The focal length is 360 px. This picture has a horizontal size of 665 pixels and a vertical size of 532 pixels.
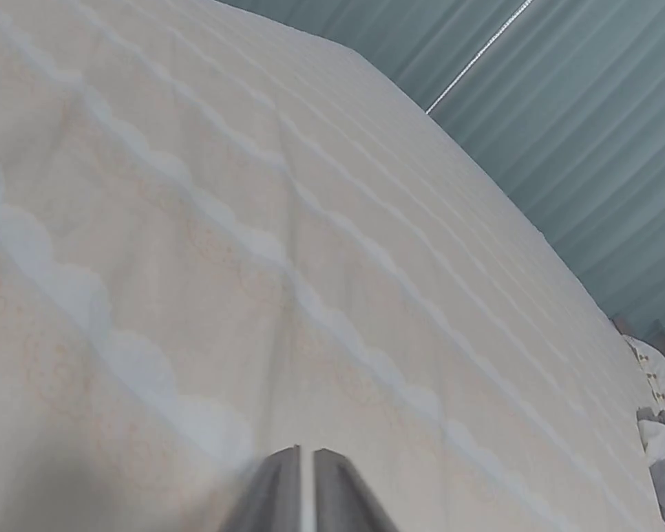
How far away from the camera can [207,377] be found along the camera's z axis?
0.104 metres

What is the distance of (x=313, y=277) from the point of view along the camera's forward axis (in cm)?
17.1

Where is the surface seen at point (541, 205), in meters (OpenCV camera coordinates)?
(0.894, -0.261, 1.403)

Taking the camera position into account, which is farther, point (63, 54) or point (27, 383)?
point (63, 54)

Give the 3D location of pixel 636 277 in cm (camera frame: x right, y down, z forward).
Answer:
(141.4, 4.6, 137.0)

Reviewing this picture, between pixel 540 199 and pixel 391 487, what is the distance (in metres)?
1.580

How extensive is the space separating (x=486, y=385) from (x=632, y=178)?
158.2 centimetres

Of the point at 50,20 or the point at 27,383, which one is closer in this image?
the point at 27,383

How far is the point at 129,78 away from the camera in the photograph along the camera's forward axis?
0.585 ft

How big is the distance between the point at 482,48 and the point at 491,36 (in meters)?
0.062

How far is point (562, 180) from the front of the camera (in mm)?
1330

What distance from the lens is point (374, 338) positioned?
0.562 feet

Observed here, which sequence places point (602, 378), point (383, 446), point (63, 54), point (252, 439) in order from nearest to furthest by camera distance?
point (252, 439)
point (383, 446)
point (63, 54)
point (602, 378)

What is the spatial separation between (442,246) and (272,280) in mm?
210

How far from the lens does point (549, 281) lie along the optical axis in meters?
0.625

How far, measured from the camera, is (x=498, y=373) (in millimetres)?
235

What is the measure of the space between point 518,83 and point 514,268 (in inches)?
45.48

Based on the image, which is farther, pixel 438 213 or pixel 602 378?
pixel 602 378

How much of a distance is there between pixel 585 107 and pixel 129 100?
1594 mm

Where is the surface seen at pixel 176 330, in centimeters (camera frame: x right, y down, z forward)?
(-5.0, 2.1, 10.7)

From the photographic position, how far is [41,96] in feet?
0.411

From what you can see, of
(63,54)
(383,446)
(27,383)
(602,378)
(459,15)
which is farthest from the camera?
(459,15)

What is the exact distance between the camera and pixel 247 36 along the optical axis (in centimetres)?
39.8
